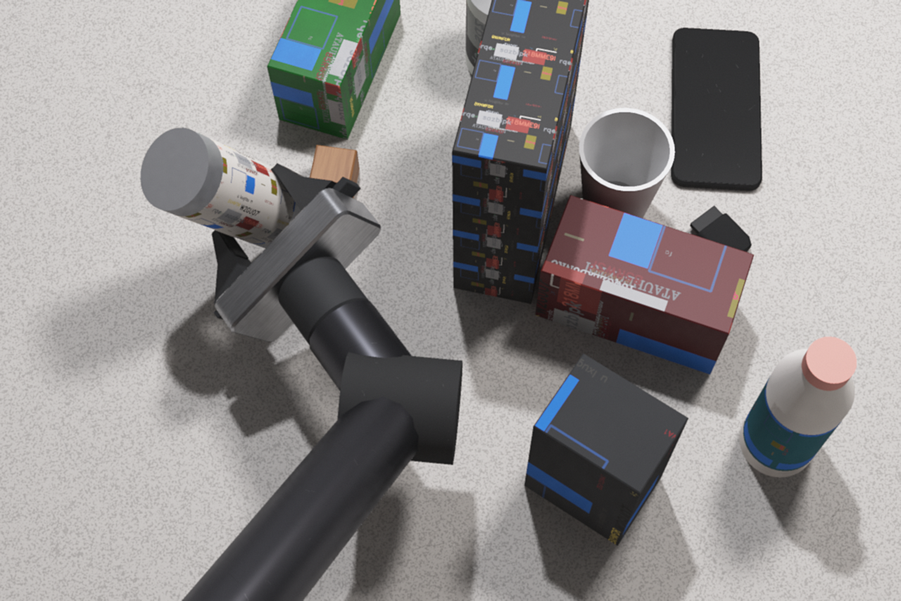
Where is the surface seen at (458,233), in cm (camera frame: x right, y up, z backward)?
(0.5, 4.5, -93.8)

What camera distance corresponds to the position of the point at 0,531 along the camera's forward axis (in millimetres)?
950

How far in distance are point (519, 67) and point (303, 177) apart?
16.4cm

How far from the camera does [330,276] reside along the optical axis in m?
0.89

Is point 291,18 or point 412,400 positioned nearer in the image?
point 412,400

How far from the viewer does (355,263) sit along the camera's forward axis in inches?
40.58

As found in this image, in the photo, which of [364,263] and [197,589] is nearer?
[197,589]

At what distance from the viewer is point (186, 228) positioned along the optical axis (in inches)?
41.08

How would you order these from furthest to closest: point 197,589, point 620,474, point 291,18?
point 291,18
point 620,474
point 197,589

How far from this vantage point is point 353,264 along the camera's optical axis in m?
1.03

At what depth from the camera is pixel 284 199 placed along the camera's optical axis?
3.083ft

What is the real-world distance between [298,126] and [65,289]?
216mm

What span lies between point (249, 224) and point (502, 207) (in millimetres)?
170

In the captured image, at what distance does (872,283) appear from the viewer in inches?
40.23

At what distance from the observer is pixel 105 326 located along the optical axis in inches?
39.82

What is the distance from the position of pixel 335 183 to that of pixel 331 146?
16.9 cm

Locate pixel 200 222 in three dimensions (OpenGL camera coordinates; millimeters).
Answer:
(-162, 51, -904)
